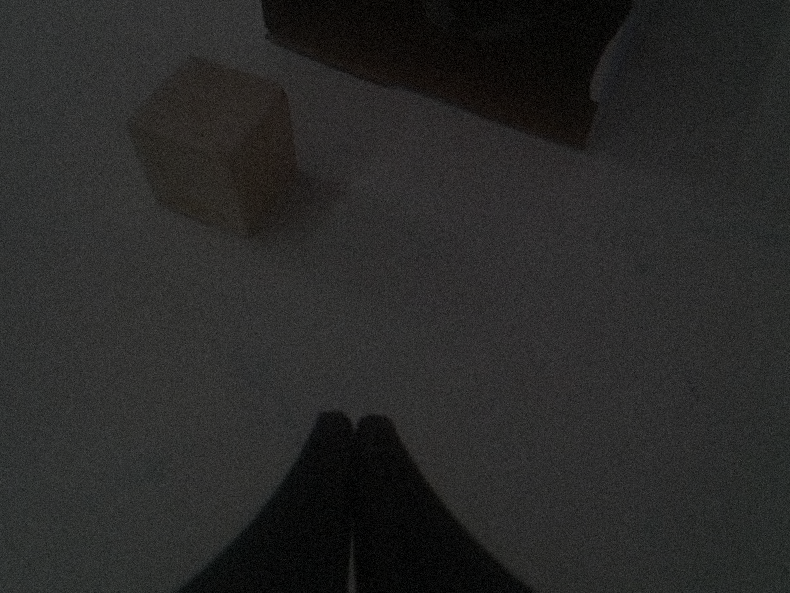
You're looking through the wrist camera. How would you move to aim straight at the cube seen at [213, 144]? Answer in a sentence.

Along its own axes, the gripper should go toward the cube seen at [213, 144] by 0.073 m left and 0.025 m up.

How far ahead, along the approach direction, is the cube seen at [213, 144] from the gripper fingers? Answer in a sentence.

In the gripper's forward direction, the gap from the tips to the cube seen at [213, 144] measures 0.253 m.

